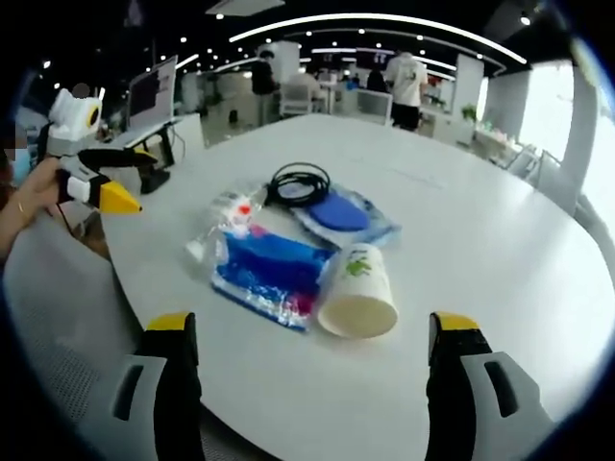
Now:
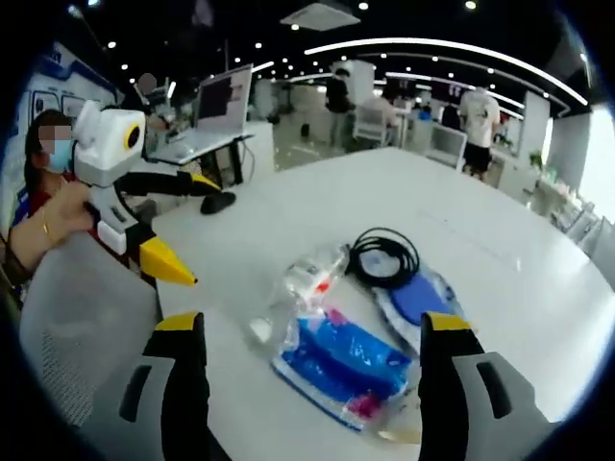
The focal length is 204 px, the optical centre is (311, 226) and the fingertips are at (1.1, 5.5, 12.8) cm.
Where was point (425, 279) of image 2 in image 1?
[341, 197]
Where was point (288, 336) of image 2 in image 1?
[218, 249]
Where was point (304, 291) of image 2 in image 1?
[227, 211]
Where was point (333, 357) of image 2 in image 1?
[259, 256]
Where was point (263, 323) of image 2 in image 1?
[197, 243]
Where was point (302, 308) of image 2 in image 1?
[227, 225]
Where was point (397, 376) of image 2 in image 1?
[323, 263]
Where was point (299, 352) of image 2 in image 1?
[231, 266]
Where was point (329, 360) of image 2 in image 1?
[258, 263]
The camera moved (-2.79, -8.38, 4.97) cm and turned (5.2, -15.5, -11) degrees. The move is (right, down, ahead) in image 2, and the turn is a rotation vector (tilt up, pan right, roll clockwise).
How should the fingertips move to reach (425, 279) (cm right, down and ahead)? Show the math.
Same point in image 1: (341, 197)
Lens distortion: too large to triangulate
Depth by eye ≈ 27.7 cm
Right of the camera ≈ 17.8 cm
Down from the camera ≈ 8.2 cm
Offset = (right, down, depth) − fingertips = (17.8, 8.2, 27.7) − (1.1, 5.5, 12.8) = (16.7, 2.7, 14.9) cm
Is that point where the fingertips would close? no
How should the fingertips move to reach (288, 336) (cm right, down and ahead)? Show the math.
Same point in image 1: (218, 249)
Lens distortion: too large to triangulate
Depth by eye ≈ 19.3 cm
Right of the camera ≈ -2.4 cm
Down from the camera ≈ 11.7 cm
Offset = (right, down, depth) − fingertips = (-2.4, 11.7, 19.3) − (1.1, 5.5, 12.8) = (-3.5, 6.2, 6.5) cm
Is that point where the fingertips would close? no
